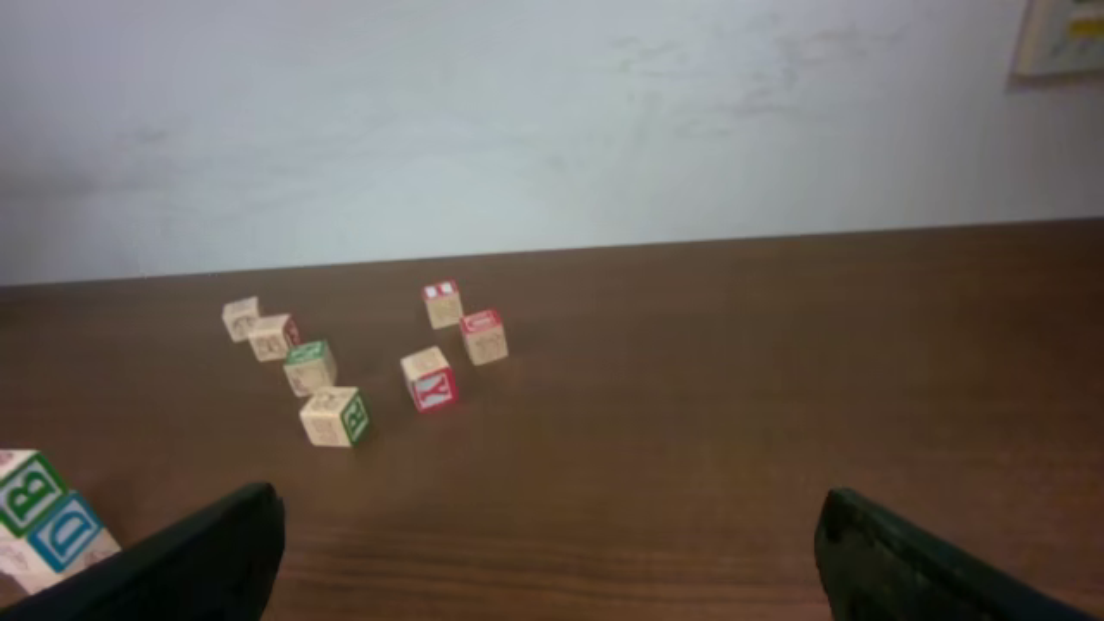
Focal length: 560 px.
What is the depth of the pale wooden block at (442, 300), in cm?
50.8
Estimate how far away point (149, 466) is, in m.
0.39
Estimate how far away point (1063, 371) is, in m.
0.36
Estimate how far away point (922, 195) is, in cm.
56.2
